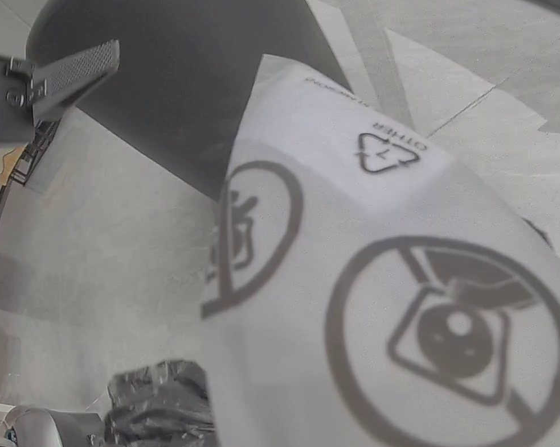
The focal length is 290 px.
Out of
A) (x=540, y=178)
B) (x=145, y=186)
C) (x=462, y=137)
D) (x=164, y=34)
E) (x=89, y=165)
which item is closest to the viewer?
(x=164, y=34)

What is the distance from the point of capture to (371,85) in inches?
22.03

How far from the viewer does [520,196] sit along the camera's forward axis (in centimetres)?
31.9

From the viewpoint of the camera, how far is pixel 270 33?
279mm

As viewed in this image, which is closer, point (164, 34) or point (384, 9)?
point (164, 34)

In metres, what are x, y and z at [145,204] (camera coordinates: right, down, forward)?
(-0.395, -0.054, 0.852)

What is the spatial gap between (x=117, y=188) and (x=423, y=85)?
1.024 meters

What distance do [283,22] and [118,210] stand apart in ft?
2.843

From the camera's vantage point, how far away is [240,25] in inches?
10.04

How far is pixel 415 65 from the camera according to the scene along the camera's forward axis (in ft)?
1.702

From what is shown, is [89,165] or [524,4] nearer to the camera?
[524,4]

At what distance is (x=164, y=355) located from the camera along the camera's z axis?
0.584m

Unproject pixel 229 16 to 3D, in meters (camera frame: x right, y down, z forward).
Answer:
(-0.056, -0.191, 0.244)

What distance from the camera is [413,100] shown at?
0.486 meters

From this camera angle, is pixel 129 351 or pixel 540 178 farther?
pixel 129 351

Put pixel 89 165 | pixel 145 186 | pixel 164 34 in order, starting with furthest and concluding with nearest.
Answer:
pixel 89 165 > pixel 145 186 > pixel 164 34

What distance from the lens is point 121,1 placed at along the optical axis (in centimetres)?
19.5

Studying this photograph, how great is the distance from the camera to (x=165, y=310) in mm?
632

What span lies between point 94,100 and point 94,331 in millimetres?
740

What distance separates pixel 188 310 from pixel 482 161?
23.76 inches

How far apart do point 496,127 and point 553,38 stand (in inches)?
11.23

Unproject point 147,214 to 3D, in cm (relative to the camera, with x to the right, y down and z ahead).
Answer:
(-37.7, -2.5, 82.5)

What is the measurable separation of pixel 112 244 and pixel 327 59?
0.833 meters
